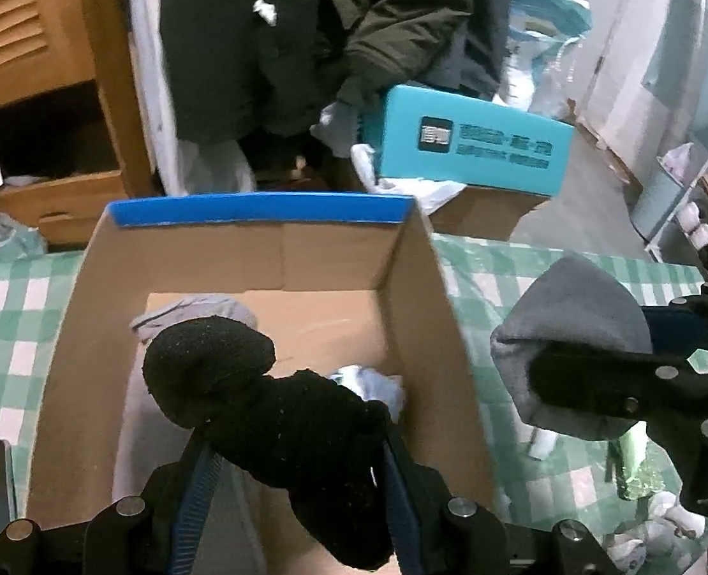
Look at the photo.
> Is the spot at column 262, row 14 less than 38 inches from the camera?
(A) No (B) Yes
B
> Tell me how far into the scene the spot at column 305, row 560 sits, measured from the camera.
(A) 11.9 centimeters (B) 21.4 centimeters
B
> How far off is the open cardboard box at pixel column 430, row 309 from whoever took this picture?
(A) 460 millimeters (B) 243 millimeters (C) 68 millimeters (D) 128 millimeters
B
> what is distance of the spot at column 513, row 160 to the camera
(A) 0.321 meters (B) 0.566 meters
B
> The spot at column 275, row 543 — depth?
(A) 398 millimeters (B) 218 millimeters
B
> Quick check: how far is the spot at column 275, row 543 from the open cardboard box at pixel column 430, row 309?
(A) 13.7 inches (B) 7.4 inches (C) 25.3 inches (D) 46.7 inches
B
